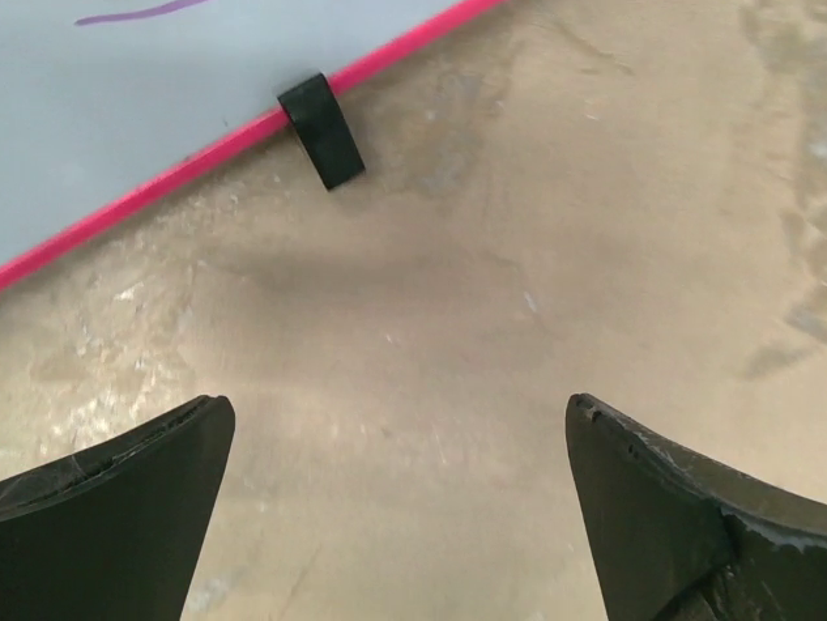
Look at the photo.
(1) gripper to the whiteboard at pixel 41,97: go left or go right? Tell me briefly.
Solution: Compared with the jaws, the whiteboard at pixel 41,97 is off to the left.
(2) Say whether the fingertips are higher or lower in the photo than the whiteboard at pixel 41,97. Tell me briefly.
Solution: In the photo, the fingertips appear lower than the whiteboard at pixel 41,97.
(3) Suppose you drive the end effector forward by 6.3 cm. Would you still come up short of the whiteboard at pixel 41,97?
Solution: No.
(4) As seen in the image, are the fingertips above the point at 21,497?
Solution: Yes.
